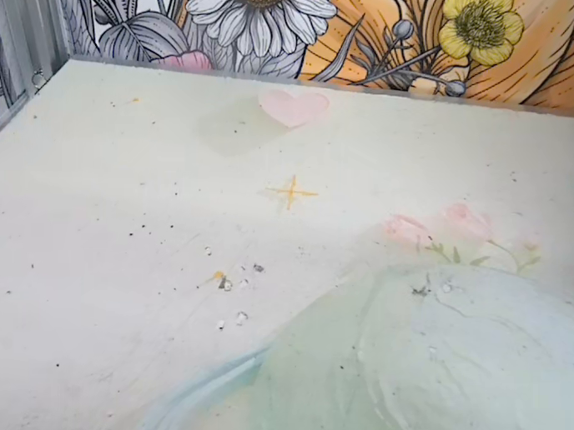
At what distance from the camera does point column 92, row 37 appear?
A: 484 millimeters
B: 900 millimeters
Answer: A
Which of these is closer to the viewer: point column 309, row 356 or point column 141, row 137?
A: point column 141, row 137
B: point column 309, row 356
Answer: B
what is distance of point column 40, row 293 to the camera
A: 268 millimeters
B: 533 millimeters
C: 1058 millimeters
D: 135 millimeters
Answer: A
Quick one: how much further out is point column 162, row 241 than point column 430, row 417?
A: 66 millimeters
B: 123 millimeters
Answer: A
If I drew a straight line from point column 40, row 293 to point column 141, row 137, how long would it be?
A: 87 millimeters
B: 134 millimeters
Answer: B
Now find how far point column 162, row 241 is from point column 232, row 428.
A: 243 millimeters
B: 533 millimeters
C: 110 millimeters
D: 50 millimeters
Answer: C
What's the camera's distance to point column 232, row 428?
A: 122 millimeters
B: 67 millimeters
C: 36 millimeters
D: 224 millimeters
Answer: D
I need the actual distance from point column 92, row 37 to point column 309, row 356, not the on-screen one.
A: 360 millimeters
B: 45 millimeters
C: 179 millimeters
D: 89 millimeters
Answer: A
